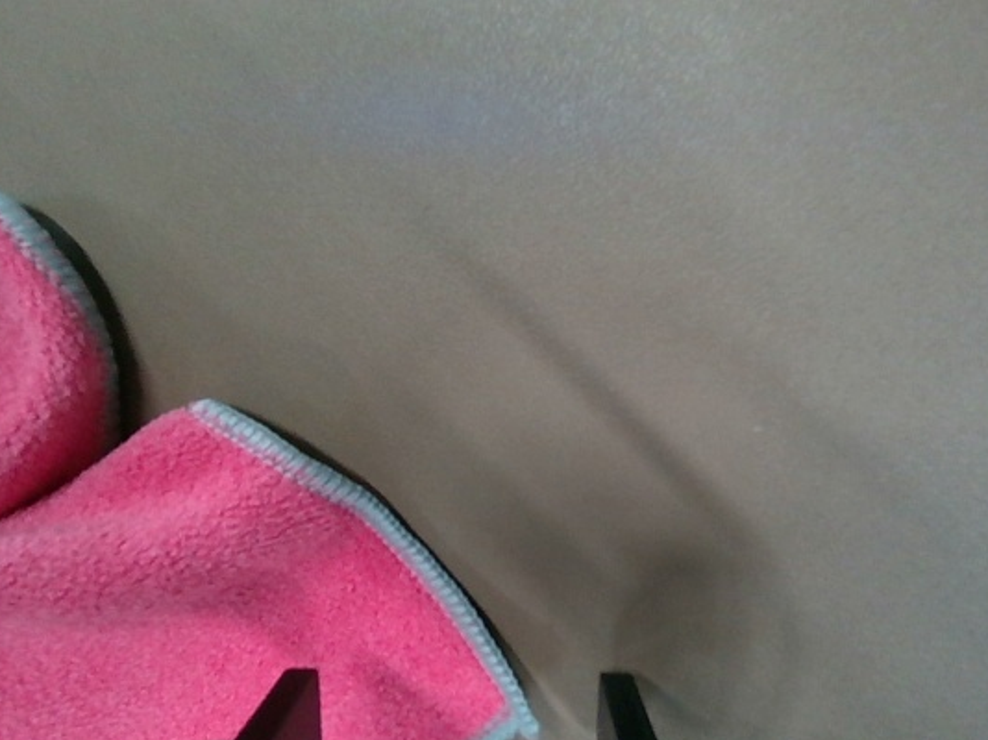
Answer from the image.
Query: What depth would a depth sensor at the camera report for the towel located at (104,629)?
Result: 173 mm.
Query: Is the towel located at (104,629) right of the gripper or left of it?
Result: Left.
